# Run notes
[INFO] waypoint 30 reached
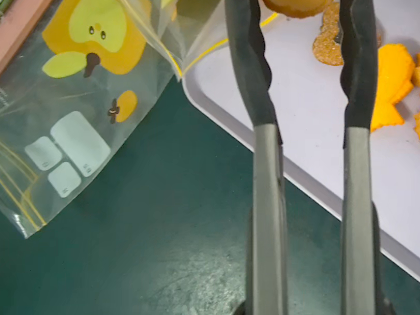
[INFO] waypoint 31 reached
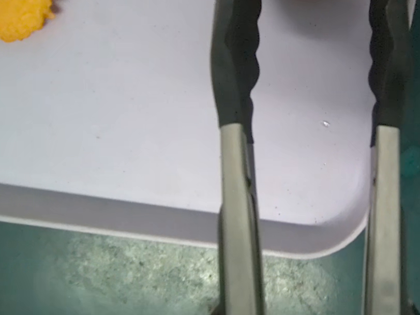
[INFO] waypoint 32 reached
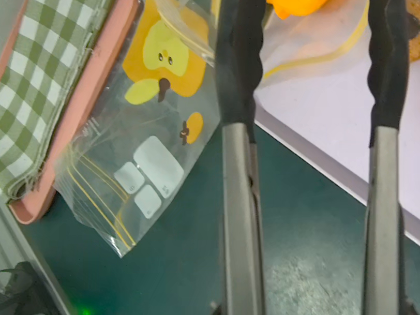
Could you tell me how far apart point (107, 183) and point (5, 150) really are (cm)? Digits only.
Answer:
20.9
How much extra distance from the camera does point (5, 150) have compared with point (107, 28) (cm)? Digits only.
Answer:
9.0
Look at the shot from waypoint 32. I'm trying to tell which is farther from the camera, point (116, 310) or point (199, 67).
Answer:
point (116, 310)
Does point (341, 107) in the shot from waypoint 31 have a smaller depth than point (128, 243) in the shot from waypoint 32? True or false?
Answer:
true
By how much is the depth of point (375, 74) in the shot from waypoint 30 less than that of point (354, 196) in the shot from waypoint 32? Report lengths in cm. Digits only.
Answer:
14.2
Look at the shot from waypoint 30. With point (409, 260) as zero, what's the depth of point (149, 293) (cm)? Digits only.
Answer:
9.9
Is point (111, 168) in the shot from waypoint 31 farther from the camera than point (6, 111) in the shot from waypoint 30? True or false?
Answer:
false
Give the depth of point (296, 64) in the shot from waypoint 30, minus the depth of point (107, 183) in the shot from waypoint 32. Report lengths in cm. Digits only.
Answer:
-11.5
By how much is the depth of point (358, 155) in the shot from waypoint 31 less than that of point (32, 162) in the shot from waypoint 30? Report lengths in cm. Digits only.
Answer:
21.6
